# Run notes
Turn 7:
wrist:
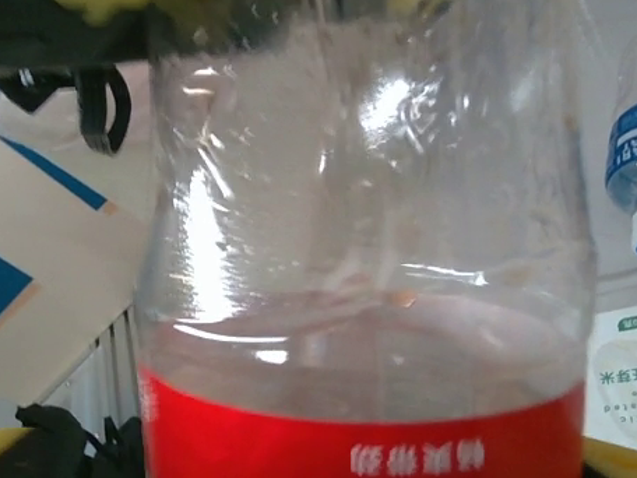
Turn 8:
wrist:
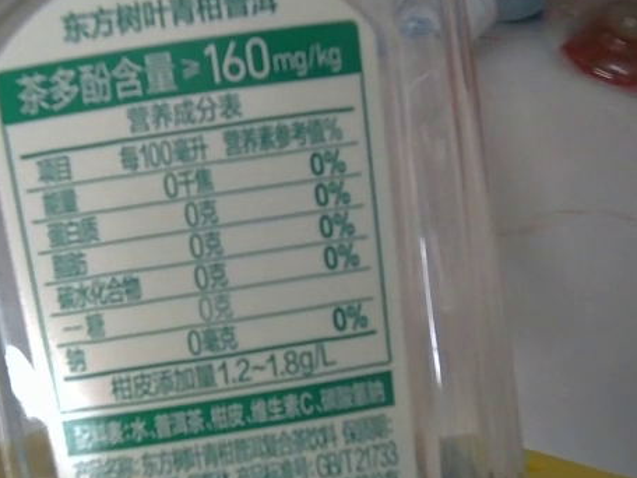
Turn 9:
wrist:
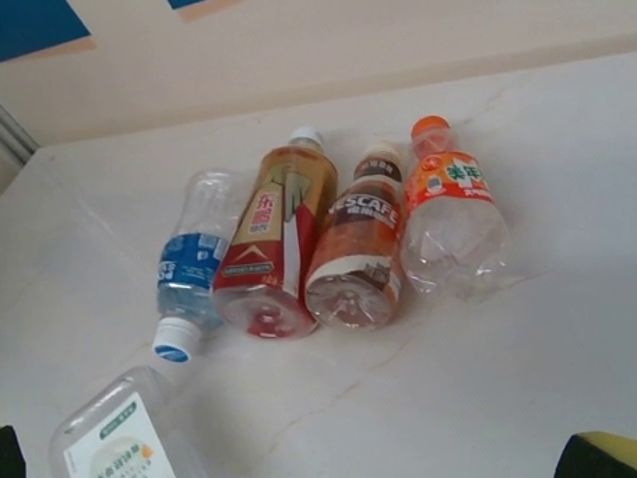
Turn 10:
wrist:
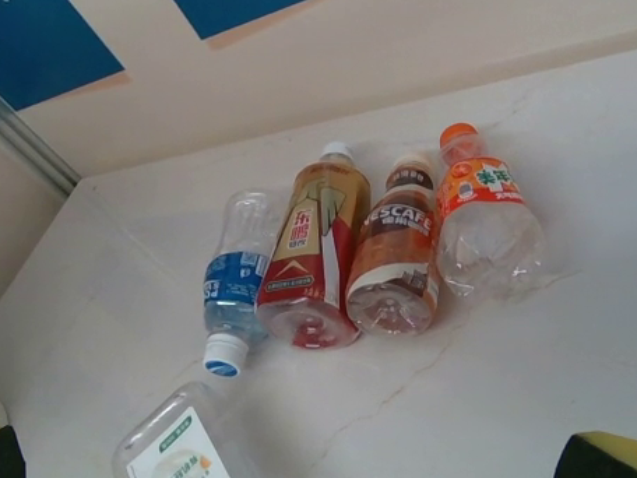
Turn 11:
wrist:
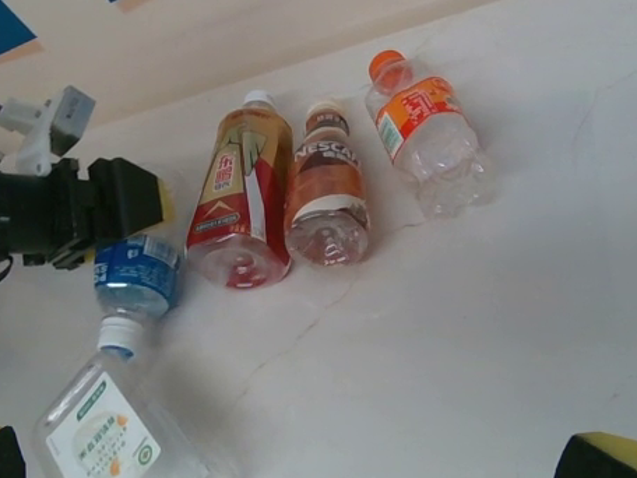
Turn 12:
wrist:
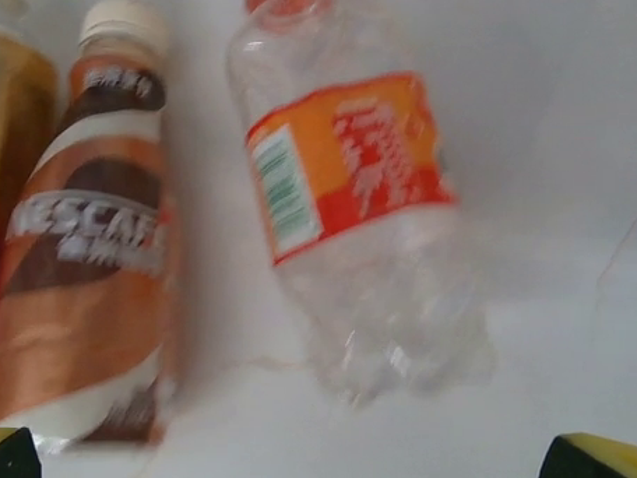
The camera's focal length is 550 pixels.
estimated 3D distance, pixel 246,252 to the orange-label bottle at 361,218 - 3 in.
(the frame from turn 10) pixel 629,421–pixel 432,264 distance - 5 in.
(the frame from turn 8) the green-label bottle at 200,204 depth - 2 in.
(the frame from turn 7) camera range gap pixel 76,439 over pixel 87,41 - 15 in.
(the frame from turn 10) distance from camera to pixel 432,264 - 14 in.
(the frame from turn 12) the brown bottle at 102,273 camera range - 6 in.
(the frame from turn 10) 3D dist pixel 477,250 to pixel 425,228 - 2 in.
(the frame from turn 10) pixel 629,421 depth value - 11 in.
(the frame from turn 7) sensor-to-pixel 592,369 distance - 11 in.
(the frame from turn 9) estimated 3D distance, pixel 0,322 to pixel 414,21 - 19 in.
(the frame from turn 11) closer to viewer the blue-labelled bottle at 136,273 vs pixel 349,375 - Pixel 349,375.
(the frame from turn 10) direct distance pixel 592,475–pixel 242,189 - 21 in.
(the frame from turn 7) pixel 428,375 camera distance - 2 in.
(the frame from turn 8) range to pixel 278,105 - 2 in.
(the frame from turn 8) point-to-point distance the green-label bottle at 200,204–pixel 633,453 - 8 in.
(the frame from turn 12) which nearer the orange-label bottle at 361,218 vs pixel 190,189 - The orange-label bottle at 361,218.
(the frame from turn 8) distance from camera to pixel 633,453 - 8 in.
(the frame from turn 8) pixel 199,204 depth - 2 in.
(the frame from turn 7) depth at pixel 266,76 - 3 in.
